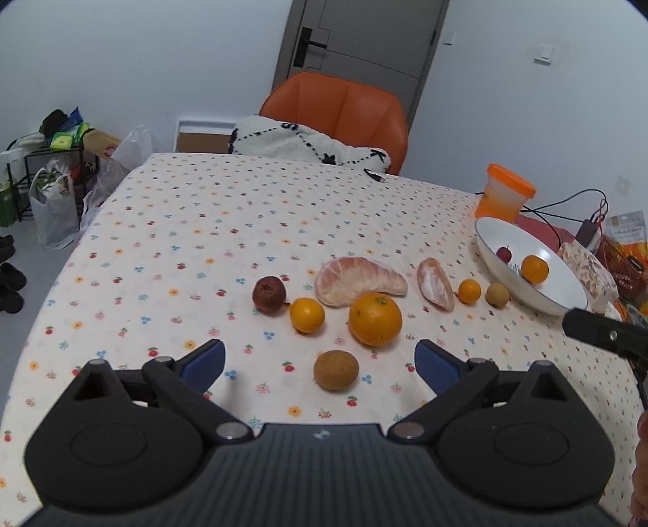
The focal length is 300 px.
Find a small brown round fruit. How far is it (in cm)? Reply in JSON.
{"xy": [268, 295], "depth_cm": 20.6}
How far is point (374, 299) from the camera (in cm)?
20.5
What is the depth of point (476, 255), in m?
0.371
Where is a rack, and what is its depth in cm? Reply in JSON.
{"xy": [88, 169], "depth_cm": 121.7}
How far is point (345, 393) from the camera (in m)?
0.177
